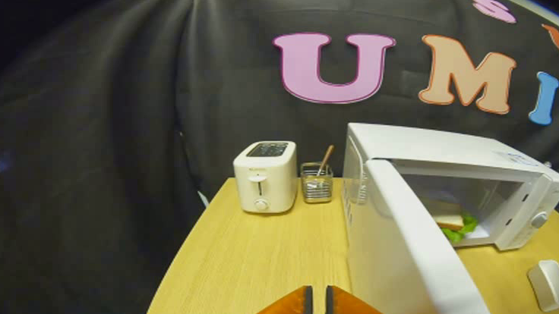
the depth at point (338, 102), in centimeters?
65.5 cm

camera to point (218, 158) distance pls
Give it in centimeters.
77.6 cm

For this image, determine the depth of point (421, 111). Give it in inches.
23.6 in

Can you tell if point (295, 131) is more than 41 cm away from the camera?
yep

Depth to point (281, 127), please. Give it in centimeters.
72.0 cm

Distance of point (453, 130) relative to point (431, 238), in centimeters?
63.0 cm

